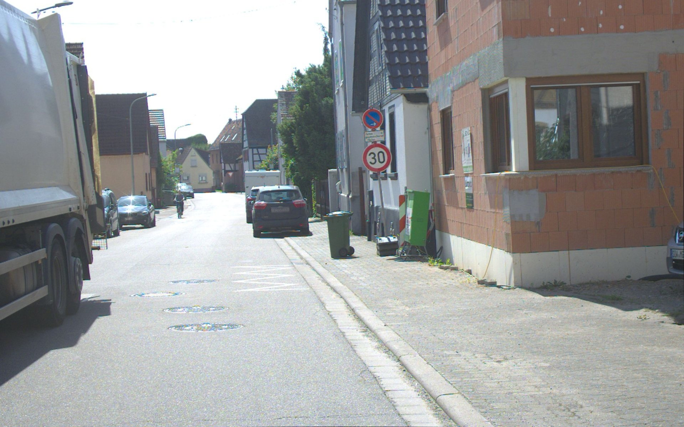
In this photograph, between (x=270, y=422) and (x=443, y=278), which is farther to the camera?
(x=443, y=278)

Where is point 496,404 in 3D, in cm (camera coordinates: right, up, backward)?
(108, -134, -841)

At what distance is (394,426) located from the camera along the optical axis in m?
7.91

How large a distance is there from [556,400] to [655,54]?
841 centimetres

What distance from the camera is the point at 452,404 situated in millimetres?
8431

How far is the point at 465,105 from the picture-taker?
66.5ft

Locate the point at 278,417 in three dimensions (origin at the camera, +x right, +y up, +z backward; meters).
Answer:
(-0.42, -1.41, -8.29)

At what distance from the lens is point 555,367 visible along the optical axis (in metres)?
9.85

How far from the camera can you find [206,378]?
9903 millimetres

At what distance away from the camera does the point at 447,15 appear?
72.7ft

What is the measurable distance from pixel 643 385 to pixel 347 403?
2129mm

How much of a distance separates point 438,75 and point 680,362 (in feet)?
47.1

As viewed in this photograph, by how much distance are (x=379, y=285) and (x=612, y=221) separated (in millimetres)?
3842

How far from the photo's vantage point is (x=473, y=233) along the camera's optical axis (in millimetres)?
19802

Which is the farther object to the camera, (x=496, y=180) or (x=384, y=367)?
(x=496, y=180)

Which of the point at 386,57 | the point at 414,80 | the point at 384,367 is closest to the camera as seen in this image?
the point at 384,367

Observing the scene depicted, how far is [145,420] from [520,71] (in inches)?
350

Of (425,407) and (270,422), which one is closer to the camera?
(270,422)

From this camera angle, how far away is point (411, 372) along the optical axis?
10.1 meters

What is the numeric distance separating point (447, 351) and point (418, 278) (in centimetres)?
804

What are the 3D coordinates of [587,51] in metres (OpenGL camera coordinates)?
(3.19, 2.02, -15.74)

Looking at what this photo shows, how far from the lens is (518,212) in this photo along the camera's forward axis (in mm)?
15783

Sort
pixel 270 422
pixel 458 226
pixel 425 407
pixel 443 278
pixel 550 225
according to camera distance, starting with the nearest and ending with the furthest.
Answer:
pixel 270 422 → pixel 425 407 → pixel 550 225 → pixel 443 278 → pixel 458 226
